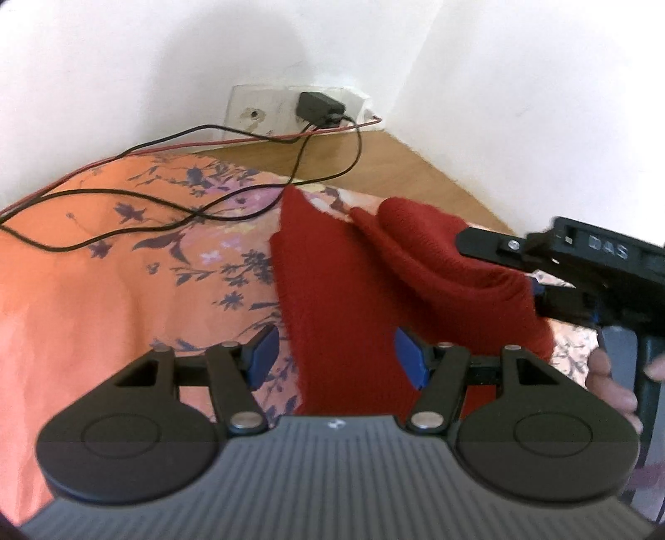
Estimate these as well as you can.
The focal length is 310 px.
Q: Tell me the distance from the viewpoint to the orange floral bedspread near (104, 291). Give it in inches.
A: approx. 7.7 inches
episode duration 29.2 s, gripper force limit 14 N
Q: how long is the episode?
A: 29.2 s
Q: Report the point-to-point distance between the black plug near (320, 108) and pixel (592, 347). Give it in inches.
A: approx. 24.1 inches
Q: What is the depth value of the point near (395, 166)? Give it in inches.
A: approx. 22.5 inches
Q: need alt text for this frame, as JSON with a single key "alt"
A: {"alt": "Wrist camera view of a gripper facing a partly folded red knit cloth on orange floral fabric, with cables running to a wall outlet"}
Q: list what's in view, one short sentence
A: A red knit cloth on an orange floral fabric, dark and reddish cables, a black plug in a wall outlet, white walls, and a black and grey gripper with part of a hand at the right.
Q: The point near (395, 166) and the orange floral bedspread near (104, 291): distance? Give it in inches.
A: approx. 20.5 inches
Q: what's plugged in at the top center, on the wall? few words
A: a black plug or adapter
